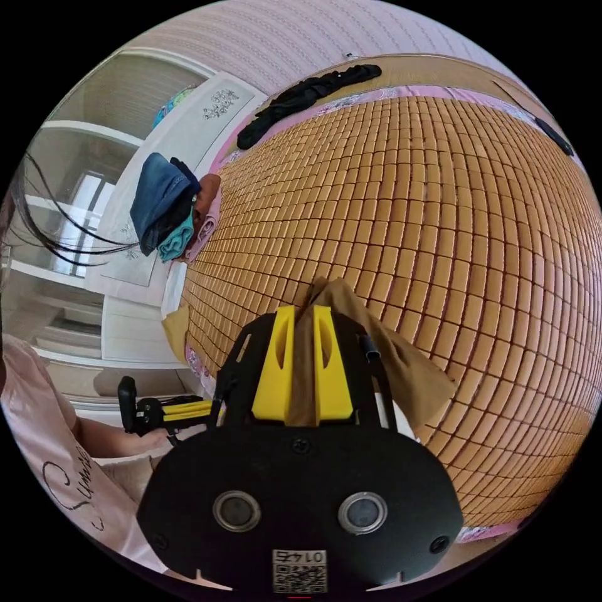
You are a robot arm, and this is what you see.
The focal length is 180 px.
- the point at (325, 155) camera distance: 30.3 cm
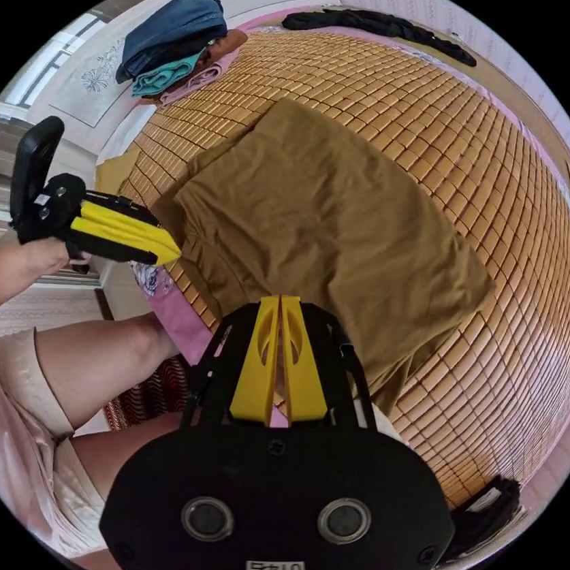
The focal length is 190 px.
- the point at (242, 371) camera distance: 6.9 cm
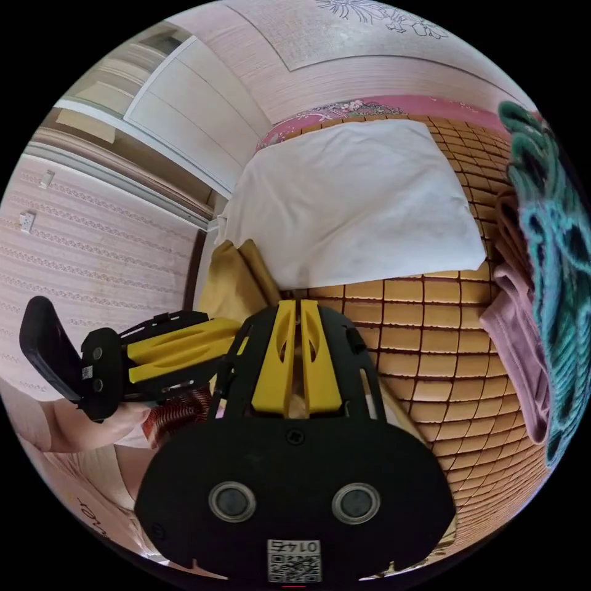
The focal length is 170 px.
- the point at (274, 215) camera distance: 19.8 cm
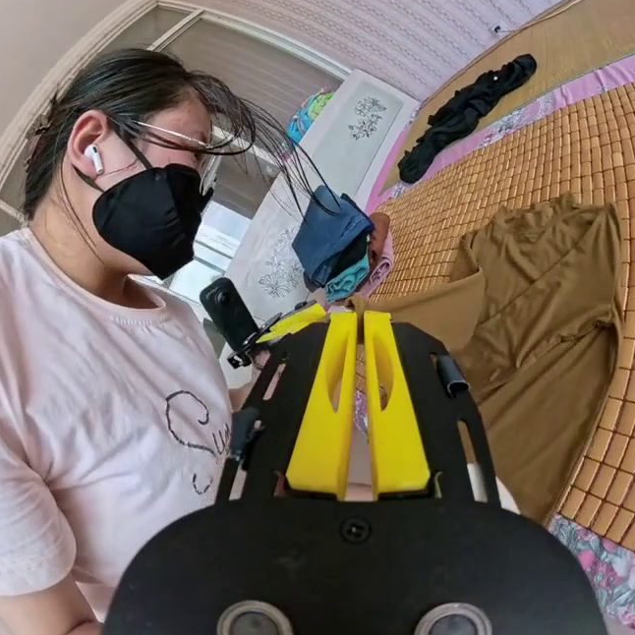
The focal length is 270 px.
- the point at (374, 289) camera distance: 97.7 cm
